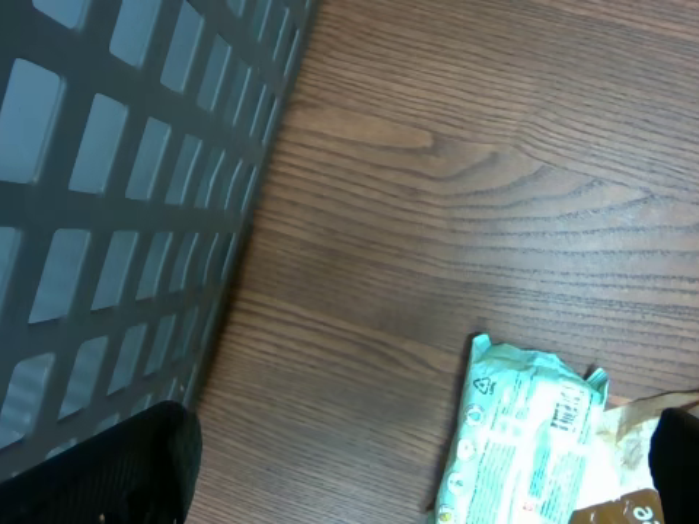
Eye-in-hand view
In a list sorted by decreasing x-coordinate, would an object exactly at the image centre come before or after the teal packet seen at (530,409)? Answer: After
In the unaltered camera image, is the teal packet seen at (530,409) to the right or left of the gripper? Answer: Right
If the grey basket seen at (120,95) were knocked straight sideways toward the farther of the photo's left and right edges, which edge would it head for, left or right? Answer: Right
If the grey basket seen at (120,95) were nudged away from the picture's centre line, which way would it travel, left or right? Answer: Left
